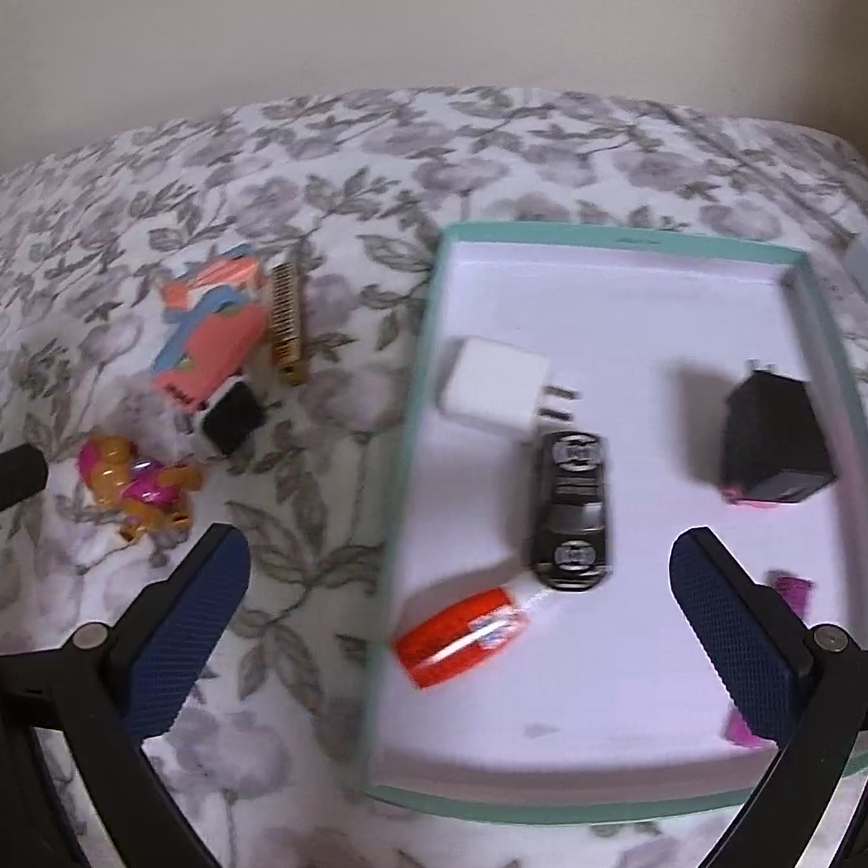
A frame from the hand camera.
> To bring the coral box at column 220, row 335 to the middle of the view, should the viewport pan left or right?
left
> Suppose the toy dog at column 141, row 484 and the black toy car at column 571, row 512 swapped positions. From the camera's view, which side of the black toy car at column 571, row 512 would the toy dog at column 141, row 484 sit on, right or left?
right
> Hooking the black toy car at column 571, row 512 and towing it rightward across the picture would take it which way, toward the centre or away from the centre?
away from the centre
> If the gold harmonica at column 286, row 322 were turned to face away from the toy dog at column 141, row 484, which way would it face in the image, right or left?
right
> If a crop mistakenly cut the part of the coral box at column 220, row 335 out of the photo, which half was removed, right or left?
left
